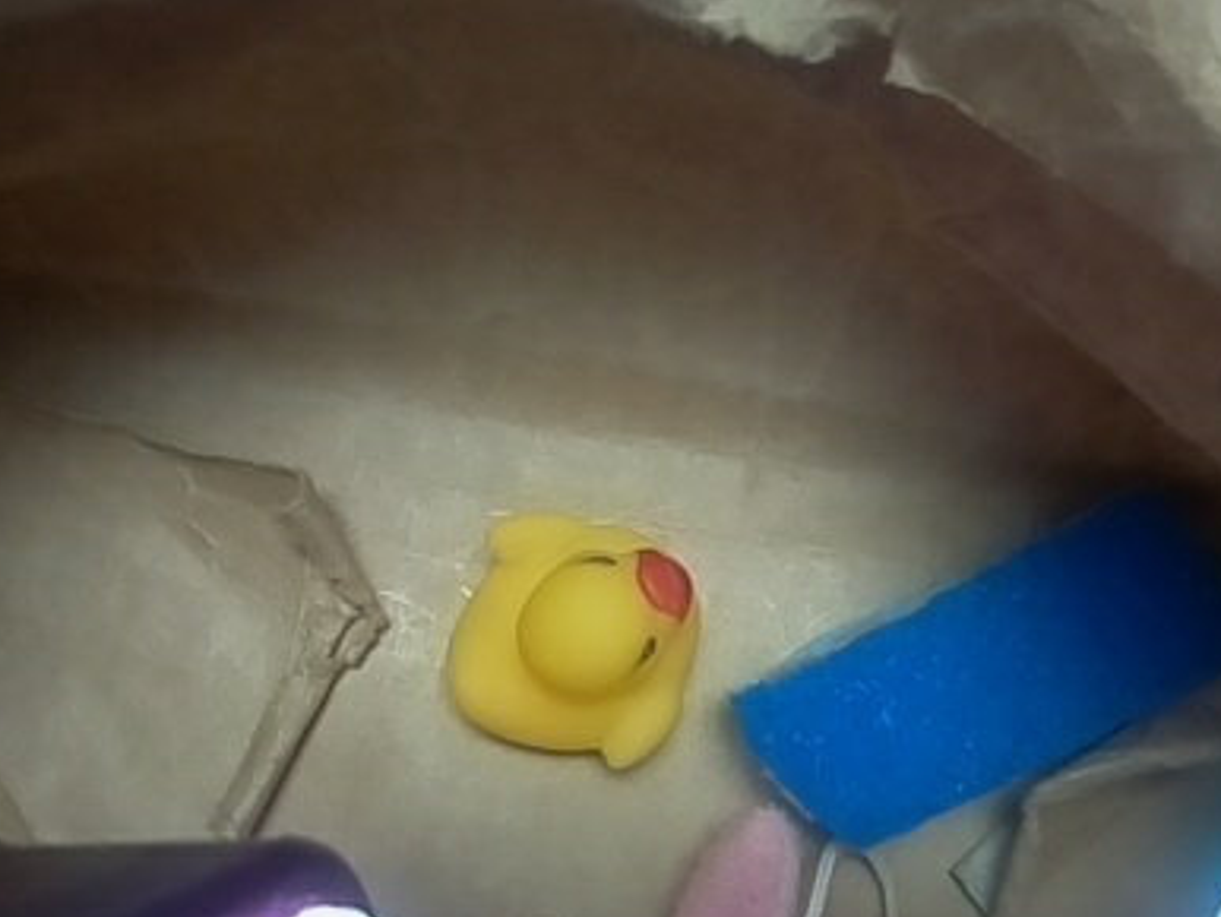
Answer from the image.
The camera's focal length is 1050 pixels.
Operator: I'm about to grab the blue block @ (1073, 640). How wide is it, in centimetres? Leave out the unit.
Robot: 2.7
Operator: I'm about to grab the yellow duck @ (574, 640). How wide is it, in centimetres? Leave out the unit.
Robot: 3.0
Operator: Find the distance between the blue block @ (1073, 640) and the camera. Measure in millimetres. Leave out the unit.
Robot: 141
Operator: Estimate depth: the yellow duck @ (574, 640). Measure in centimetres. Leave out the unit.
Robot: 12.8
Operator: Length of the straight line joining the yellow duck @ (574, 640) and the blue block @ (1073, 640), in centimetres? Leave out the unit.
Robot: 6.7
